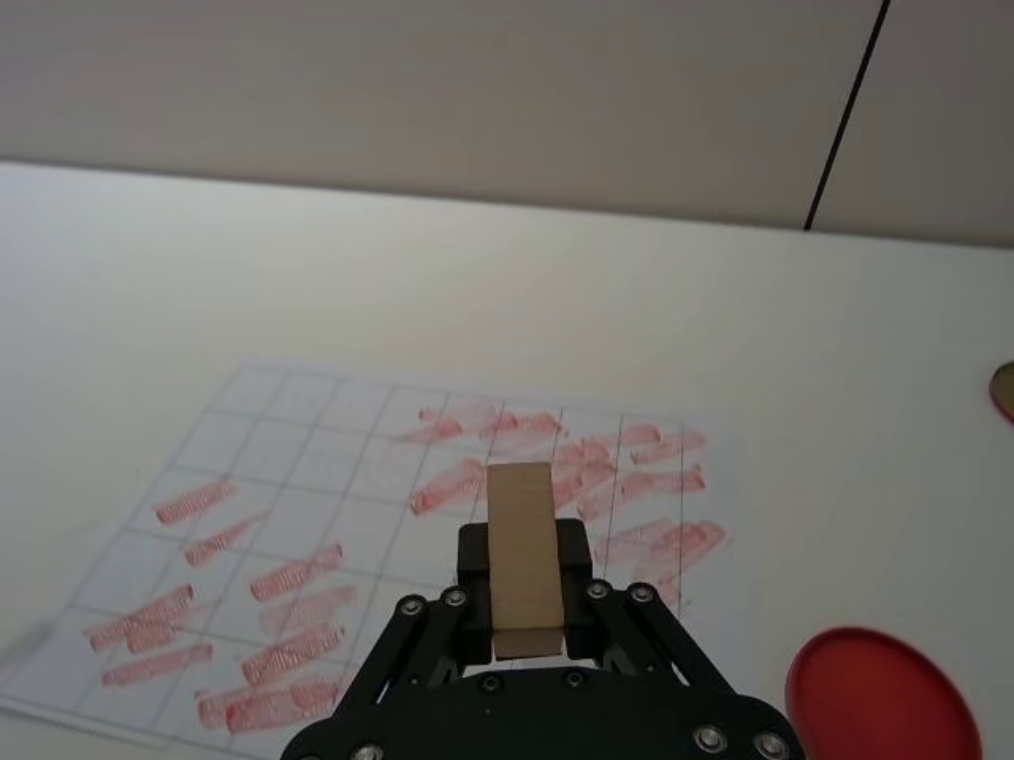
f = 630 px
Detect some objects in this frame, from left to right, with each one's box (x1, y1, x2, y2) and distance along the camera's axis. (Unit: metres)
white grid paper: [0, 364, 735, 760]; 0.311 m
red round lid: [786, 627, 982, 760]; 0.235 m

